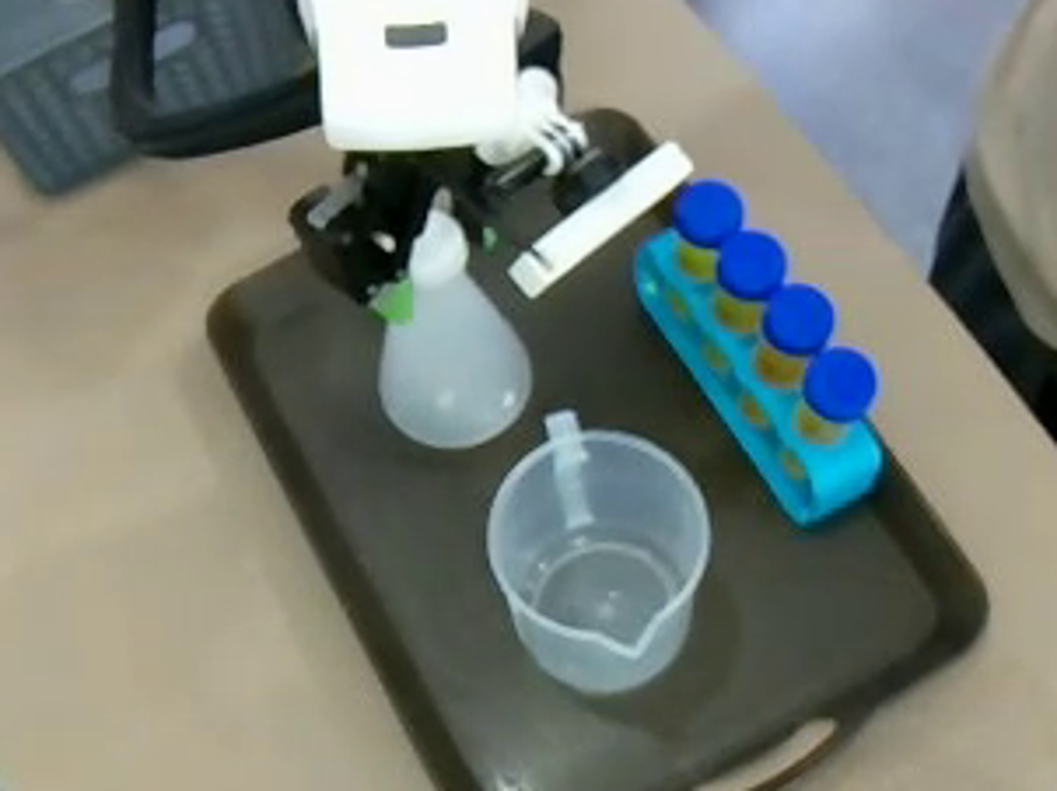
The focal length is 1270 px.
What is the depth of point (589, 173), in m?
0.455
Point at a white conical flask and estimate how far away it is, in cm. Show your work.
Location: (456, 365)
Edges: (378, 369), (492, 308)
Size in the image = √((492 - 378)² + (369 - 308)²) = 129 px
Real size ≈ 6.6 cm
Distance = focal length × real size / size in the image = 1270 × 6.6 / 129 = 65.0 cm
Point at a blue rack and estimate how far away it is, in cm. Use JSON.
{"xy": [813, 481], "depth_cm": 60.4}
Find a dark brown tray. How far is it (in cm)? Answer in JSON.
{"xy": [831, 617], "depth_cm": 63.2}
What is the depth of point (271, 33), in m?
0.781
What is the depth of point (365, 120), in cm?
40.6
